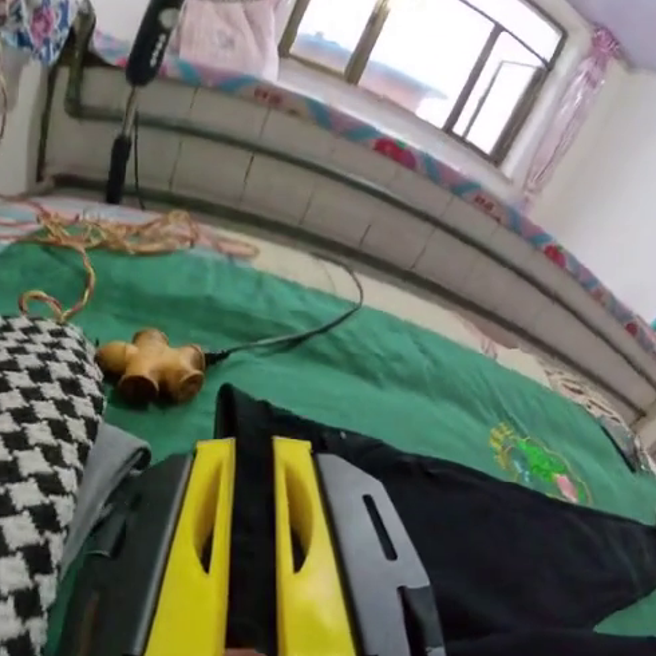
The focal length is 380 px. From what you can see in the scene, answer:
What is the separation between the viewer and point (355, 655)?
5.1 centimetres

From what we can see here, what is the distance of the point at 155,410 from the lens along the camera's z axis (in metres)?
0.311

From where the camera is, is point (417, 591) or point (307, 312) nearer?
point (417, 591)

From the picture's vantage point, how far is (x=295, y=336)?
502mm

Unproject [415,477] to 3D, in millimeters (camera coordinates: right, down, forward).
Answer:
(96, 149, 370)

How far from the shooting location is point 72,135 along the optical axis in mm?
975

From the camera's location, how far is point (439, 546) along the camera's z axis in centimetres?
30.5

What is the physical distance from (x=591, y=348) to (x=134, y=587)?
85.74 inches

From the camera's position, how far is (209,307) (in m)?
0.473

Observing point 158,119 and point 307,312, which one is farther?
point 158,119

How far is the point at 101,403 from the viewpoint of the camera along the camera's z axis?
217 mm

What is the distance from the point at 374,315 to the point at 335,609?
1.995 feet

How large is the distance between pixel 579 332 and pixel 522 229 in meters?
0.673

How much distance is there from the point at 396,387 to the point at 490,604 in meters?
0.317

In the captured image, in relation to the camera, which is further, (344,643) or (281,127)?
(281,127)

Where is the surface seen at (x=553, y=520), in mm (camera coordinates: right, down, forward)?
(330, 237, 441)

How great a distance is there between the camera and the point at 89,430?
19.0 centimetres

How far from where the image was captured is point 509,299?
1.530 m

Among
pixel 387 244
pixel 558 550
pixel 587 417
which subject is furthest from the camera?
pixel 387 244

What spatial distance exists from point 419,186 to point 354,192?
21.6 cm

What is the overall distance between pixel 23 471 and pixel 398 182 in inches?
50.34

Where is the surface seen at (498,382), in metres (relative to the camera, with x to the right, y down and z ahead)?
(0.324, 0.085, 0.688)

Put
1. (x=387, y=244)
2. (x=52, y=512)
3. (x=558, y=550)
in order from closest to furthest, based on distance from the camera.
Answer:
1. (x=52, y=512)
2. (x=558, y=550)
3. (x=387, y=244)
